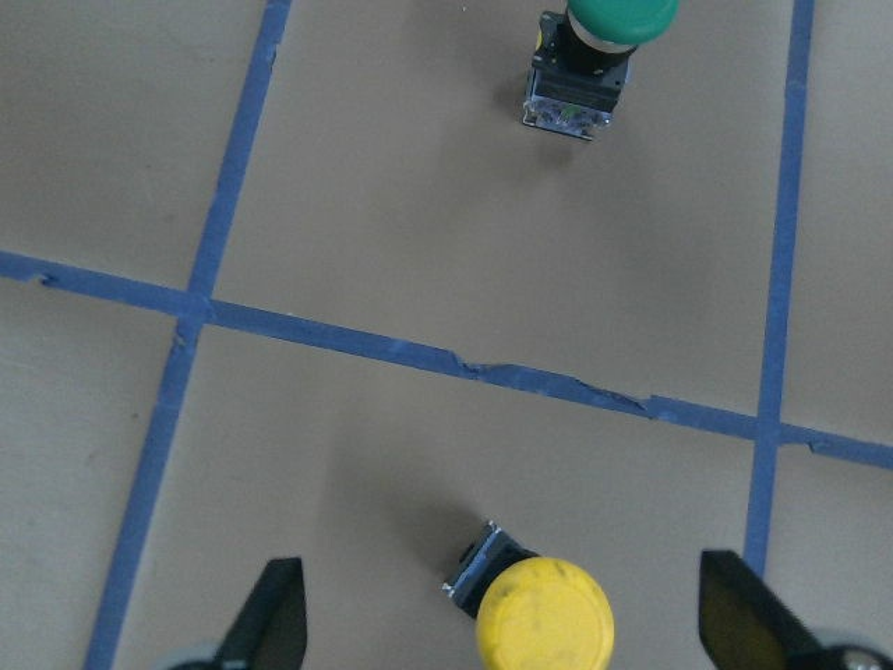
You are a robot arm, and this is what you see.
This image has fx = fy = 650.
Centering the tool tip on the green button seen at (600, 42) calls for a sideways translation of 3.9 centimeters to the right.
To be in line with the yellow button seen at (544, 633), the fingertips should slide 1.5 centimeters to the right.
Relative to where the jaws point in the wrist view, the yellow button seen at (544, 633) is 2.8 centimeters down.
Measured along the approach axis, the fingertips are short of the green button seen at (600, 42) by 7.1 centimeters.
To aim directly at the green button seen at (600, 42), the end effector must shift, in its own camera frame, up.
